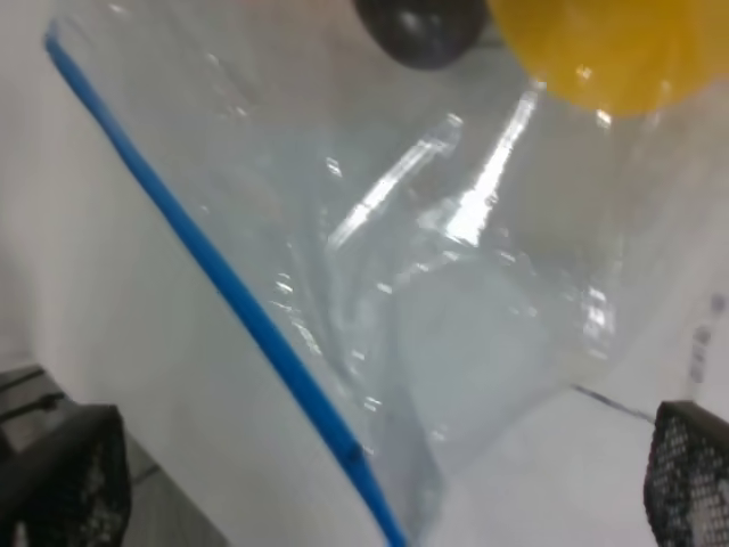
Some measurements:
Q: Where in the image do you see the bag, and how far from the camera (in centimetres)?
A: (x=456, y=296), 26.3 cm
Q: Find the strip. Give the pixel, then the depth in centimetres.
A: (x=227, y=284), 36.8 cm
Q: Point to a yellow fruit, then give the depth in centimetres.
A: (x=614, y=47), 20.4 cm
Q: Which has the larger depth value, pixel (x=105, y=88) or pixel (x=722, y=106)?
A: Pixel (x=105, y=88)
